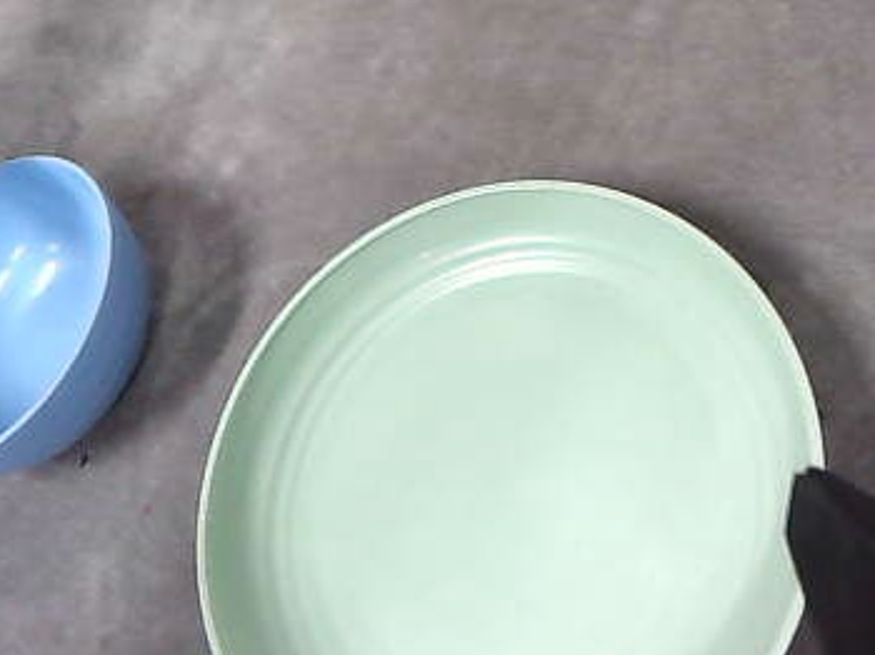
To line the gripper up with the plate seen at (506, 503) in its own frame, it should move 4.0 centimeters to the right and 13.3 centimeters down.
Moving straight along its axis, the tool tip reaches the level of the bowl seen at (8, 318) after 34.8 centimeters.
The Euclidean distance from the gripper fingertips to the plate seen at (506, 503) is 23.8 centimeters.
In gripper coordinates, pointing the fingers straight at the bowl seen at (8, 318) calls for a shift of 16.2 centimeters to the left and 14.2 centimeters down.
